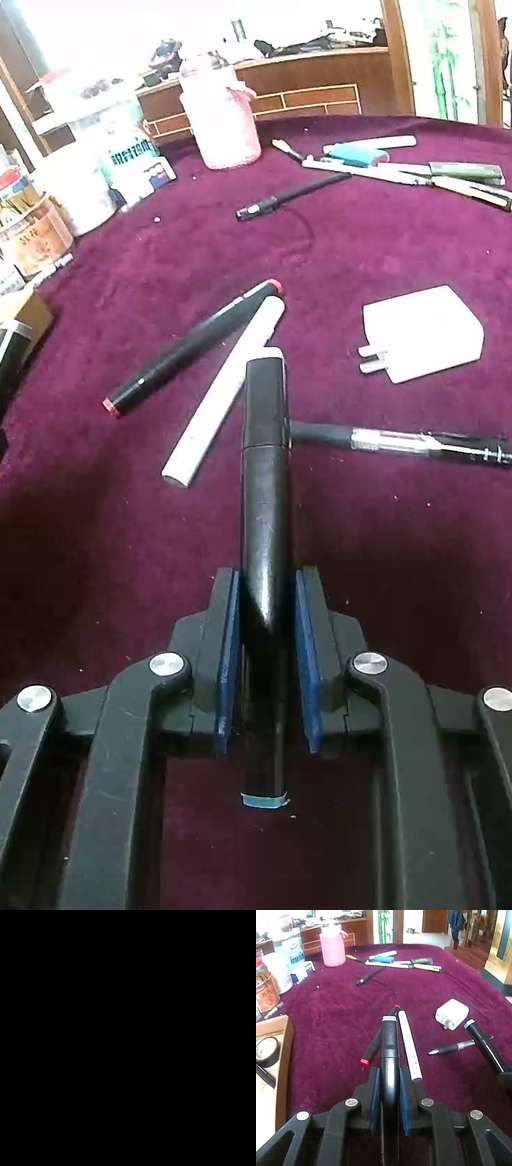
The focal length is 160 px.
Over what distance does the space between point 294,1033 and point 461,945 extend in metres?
3.56

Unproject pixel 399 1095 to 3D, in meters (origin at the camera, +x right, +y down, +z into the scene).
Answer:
(0.011, 0.042, 0.112)

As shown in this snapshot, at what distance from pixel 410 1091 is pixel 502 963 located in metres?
2.30

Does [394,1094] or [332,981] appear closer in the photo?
[394,1094]

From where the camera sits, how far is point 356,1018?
1.030 feet

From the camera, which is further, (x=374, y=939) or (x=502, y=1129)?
(x=374, y=939)

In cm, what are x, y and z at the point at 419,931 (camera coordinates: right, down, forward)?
(106.5, -319.3, 402.0)

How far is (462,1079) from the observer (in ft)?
0.71

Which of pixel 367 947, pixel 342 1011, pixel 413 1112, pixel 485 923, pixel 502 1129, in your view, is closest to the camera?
pixel 413 1112

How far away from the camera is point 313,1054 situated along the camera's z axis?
0.25 metres

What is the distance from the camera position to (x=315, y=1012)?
12.93 inches

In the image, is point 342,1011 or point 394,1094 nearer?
point 394,1094

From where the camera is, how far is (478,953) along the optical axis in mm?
2275

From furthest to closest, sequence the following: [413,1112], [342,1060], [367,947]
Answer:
[367,947]
[342,1060]
[413,1112]

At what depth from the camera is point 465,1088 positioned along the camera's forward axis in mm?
206

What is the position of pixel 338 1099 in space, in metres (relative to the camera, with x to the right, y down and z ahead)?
(-0.062, 0.084, 0.202)

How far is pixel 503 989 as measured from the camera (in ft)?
5.46

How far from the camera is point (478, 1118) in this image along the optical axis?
2.46 inches

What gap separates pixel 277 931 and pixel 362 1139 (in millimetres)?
558

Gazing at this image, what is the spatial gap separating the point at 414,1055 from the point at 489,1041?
0.362 ft

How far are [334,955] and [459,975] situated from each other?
0.42 m

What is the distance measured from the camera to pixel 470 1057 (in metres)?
0.24

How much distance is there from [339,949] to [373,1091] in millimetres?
507
